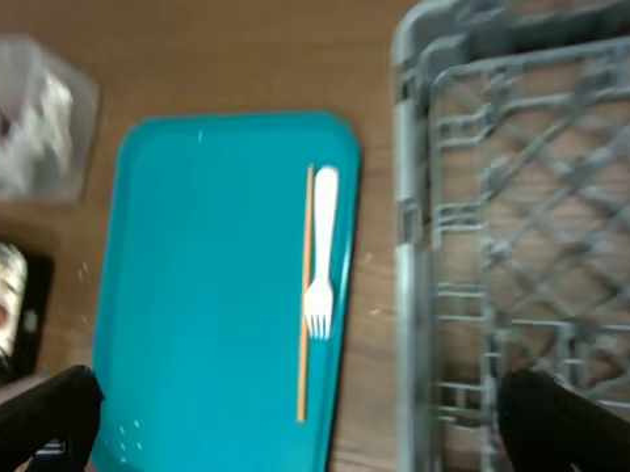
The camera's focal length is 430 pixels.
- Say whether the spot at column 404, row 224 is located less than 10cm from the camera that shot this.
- nope
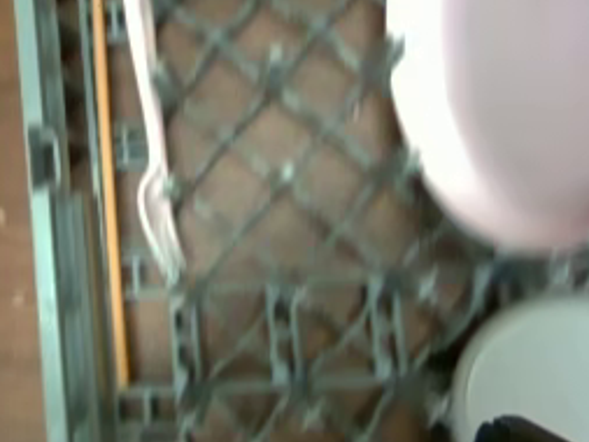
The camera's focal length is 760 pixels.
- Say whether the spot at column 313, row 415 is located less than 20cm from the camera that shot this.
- nope
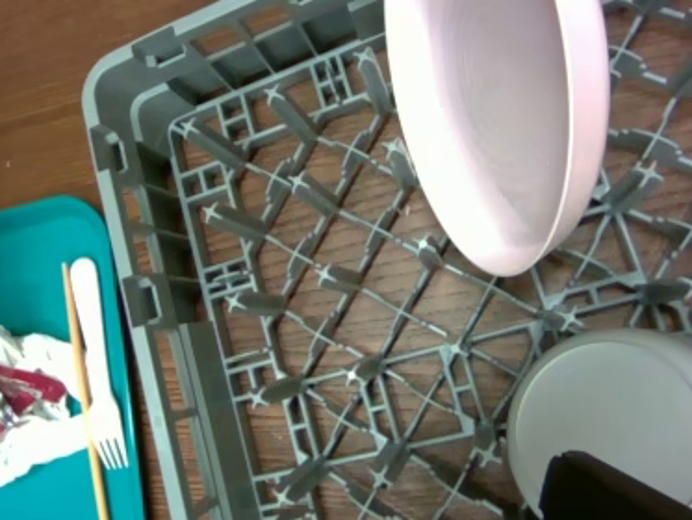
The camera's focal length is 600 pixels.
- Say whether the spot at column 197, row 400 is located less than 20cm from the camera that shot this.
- nope
